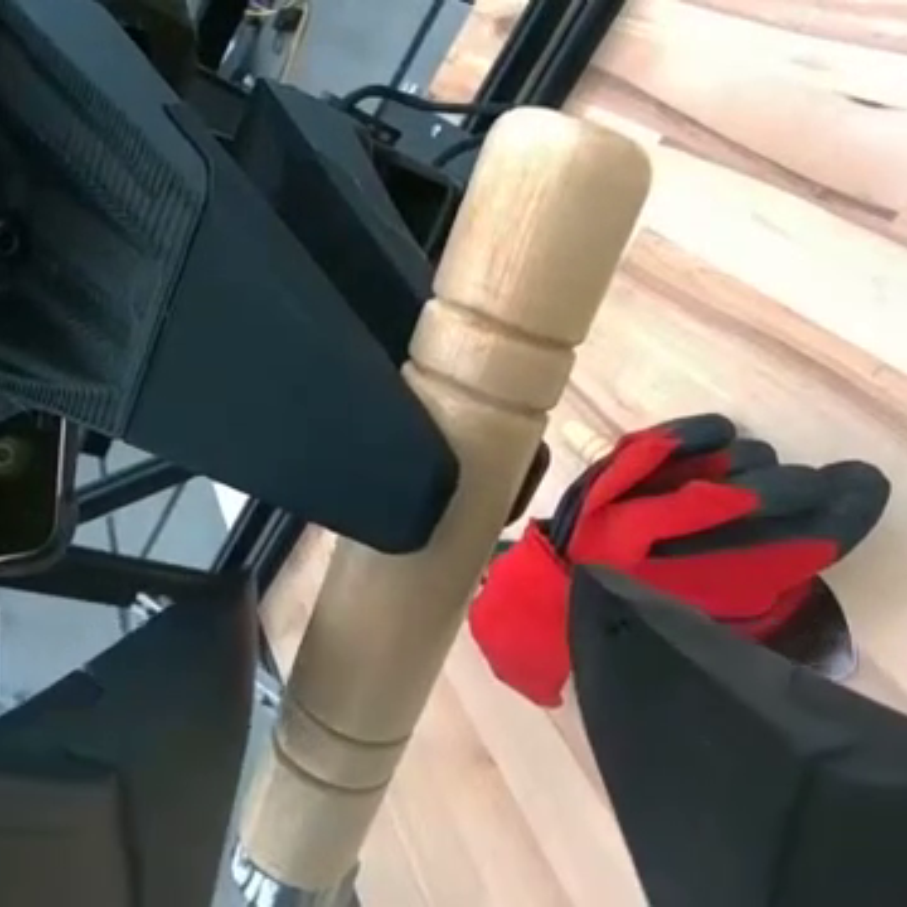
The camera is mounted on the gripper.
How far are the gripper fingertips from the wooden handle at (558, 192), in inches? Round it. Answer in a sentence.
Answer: The distance from the fingertips to the wooden handle at (558, 192) is 2 in.
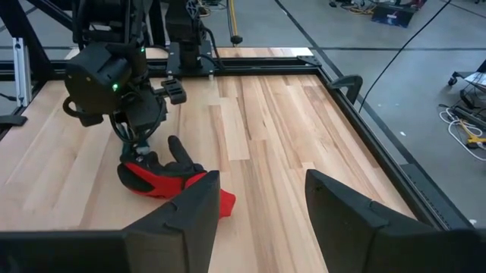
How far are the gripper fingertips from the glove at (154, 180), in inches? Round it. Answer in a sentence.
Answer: The distance from the fingertips to the glove at (154, 180) is 11 in.
